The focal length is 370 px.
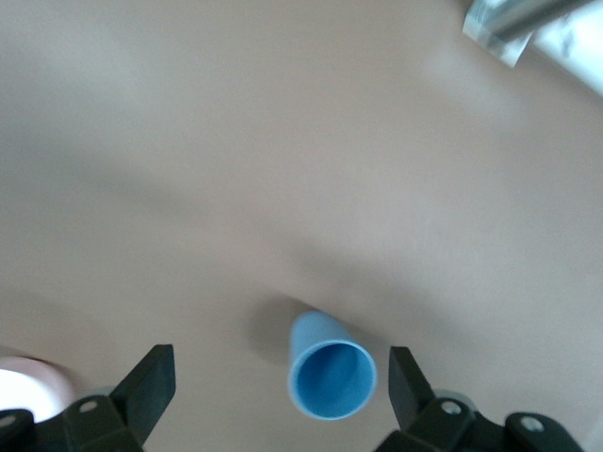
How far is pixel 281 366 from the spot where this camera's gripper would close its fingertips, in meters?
0.292

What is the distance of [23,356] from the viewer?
39.7cm

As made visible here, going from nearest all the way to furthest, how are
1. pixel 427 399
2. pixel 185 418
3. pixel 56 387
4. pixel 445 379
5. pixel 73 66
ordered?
pixel 427 399 → pixel 73 66 → pixel 56 387 → pixel 185 418 → pixel 445 379

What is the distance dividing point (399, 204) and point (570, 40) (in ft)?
0.821

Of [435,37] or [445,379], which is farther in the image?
[445,379]

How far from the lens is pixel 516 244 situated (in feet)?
1.482

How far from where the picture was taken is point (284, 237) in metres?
0.412

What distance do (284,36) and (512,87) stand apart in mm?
265

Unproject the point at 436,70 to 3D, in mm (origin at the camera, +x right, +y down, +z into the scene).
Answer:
(147, -177, 402)

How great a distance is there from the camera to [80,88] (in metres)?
0.359

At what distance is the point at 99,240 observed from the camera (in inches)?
15.19

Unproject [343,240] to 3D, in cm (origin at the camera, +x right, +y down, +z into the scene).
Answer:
(4.5, 1.2, 42.2)

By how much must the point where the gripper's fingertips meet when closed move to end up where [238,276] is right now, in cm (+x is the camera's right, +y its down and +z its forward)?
(-6.4, -1.0, 24.9)

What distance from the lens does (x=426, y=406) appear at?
0.109 metres

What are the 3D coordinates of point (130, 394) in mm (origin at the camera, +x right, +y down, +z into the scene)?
(-55, 52, 115)

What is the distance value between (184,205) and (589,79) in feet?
1.560

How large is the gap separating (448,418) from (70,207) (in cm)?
40.3

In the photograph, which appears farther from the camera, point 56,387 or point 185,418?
point 185,418

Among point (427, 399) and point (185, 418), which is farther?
point (185, 418)

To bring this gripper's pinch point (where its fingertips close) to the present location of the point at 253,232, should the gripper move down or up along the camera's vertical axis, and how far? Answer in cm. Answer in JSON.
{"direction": "up", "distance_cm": 6.0}

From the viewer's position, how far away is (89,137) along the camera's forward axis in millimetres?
368

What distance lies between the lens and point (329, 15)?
1.245 feet

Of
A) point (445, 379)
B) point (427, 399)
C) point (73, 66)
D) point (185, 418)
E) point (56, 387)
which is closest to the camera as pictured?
point (427, 399)

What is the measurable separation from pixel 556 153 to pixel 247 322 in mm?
421

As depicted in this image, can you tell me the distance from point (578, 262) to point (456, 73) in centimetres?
29.0

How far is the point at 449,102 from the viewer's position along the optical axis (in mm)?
410

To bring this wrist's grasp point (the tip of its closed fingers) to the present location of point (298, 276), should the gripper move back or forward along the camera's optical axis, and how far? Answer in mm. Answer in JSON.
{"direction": "forward", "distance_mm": 258}
